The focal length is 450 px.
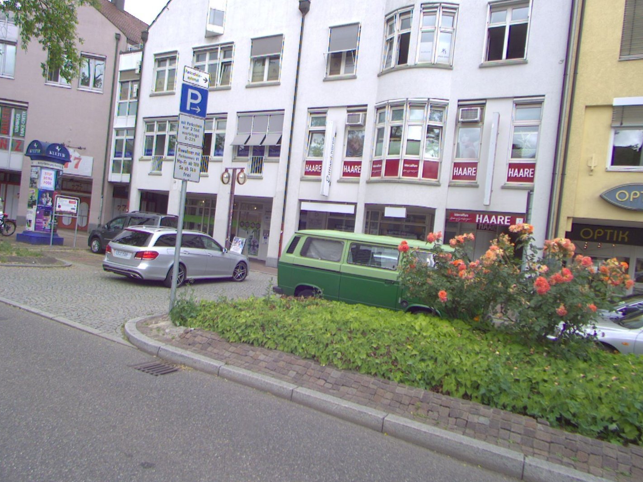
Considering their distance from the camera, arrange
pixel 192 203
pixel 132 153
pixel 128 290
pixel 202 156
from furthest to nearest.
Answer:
pixel 192 203 > pixel 132 153 > pixel 128 290 > pixel 202 156

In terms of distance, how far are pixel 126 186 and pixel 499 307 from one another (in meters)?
28.5

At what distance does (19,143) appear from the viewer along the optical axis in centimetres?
2572

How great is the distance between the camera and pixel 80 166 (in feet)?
86.7

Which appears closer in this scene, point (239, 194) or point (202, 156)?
point (202, 156)

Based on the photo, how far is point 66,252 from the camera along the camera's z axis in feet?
53.9

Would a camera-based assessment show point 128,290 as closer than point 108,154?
Yes

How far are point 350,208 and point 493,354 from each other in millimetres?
13769

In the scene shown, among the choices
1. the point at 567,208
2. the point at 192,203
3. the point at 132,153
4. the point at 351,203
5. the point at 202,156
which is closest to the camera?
the point at 202,156

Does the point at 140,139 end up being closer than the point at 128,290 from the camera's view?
No

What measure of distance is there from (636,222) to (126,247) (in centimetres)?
1536

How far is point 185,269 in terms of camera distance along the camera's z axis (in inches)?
458

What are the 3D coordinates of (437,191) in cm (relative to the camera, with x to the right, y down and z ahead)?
(425, -178, 1697)

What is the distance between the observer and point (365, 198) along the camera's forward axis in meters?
18.2

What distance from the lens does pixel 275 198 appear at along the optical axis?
2008cm

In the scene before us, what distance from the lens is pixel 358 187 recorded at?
18419 mm

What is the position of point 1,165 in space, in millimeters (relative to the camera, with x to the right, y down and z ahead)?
(-19333, -4409, 25464)

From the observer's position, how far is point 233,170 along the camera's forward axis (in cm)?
1867

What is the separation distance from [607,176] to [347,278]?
10.5 meters

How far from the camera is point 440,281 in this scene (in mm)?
6379

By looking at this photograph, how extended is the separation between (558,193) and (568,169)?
81 centimetres

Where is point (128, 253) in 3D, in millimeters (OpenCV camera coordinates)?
(-4856, 310, 10837)

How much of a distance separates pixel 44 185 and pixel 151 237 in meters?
9.91
